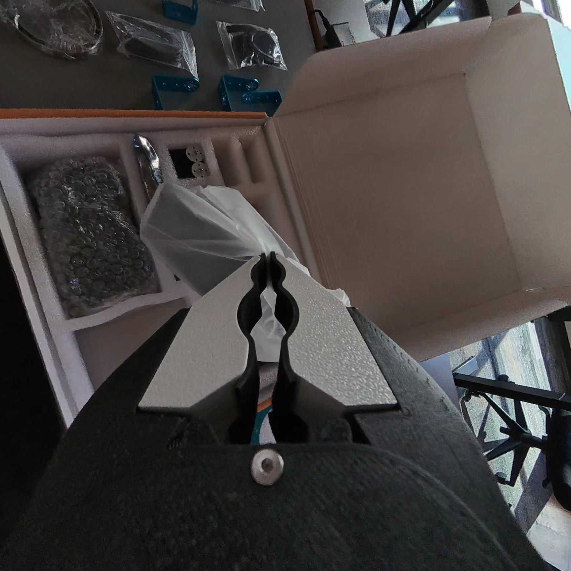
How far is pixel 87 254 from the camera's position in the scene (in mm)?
238

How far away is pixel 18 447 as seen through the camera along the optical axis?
0.243 metres

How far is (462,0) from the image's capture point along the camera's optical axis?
91.49 inches

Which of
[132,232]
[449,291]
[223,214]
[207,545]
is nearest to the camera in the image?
[207,545]

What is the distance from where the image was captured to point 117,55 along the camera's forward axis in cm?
32.7

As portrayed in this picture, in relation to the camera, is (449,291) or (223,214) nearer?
(223,214)

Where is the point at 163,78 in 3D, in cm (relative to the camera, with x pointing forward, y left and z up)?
(33.7, 15.9, 27.0)

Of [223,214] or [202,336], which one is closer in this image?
[202,336]

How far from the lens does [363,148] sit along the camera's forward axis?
1.183ft

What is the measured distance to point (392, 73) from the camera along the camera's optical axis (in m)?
0.334

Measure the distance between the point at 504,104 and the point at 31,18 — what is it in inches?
22.65

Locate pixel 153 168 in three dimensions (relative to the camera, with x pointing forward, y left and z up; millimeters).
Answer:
(271, 138, 122)

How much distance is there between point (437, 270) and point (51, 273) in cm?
44.7

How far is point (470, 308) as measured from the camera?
0.393m

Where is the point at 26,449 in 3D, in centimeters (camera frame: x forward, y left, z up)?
(24.6, 24.4, -15.3)

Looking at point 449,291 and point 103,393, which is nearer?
point 103,393

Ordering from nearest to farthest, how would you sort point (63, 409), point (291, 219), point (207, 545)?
point (207, 545) → point (63, 409) → point (291, 219)

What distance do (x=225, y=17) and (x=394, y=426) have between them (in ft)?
1.920

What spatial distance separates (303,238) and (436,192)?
197 mm

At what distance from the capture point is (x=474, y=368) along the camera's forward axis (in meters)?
1.887

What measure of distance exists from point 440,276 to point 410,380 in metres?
0.363

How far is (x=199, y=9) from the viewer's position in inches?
15.30

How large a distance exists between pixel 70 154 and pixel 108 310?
6.07 inches
